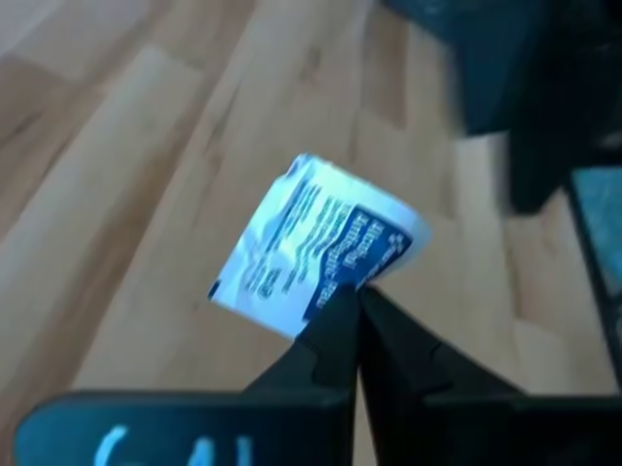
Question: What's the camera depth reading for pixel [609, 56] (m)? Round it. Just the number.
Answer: 0.14

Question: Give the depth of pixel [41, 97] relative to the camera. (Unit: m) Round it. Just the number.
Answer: 0.19

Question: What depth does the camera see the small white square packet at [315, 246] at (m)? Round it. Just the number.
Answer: 0.11

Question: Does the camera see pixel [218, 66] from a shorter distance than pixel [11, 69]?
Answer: no

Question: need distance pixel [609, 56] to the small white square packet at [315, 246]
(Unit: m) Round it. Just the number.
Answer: 0.12

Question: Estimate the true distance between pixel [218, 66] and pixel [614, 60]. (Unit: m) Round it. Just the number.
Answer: 0.20

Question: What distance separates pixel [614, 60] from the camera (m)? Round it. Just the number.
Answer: 0.14

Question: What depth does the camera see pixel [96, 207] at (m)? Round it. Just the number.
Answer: 0.18

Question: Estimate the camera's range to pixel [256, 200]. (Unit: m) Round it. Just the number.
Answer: 0.22

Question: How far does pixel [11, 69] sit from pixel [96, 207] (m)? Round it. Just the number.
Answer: 0.08

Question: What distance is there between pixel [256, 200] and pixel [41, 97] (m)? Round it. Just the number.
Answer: 0.11

